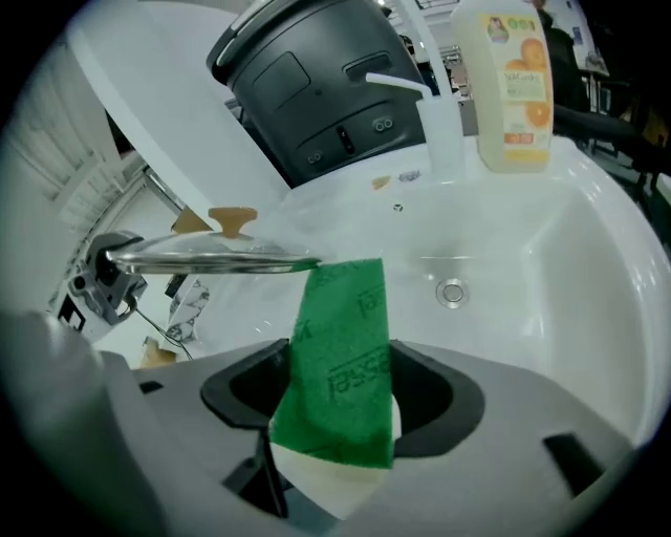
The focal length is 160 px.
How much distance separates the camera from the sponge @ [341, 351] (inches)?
3.9

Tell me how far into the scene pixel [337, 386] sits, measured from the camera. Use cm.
9.1

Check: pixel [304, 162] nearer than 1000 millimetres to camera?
Yes

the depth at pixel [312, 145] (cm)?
42.3

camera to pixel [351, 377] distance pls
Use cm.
9.3

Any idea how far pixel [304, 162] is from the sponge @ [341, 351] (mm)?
563

